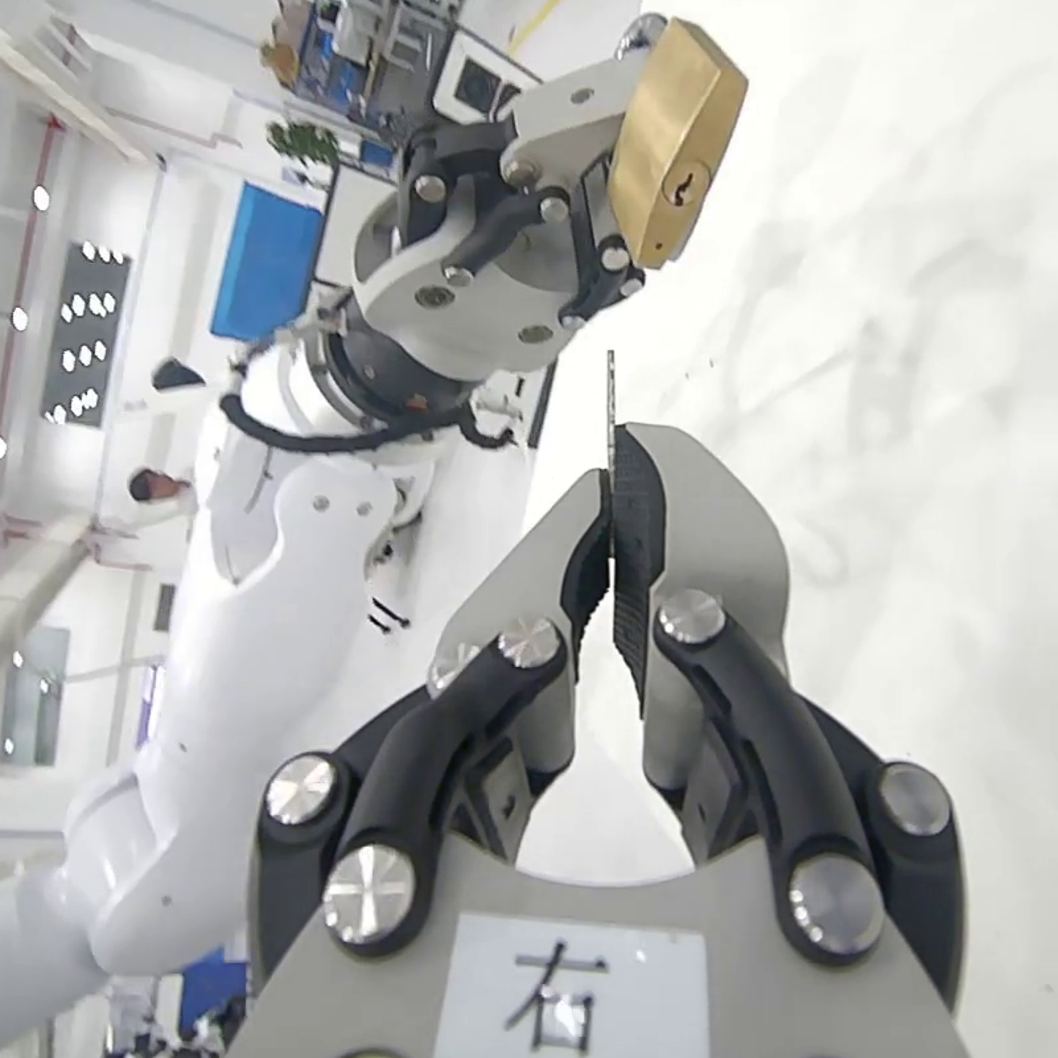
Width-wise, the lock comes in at 2.9 cm.
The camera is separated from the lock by 16.0 cm.
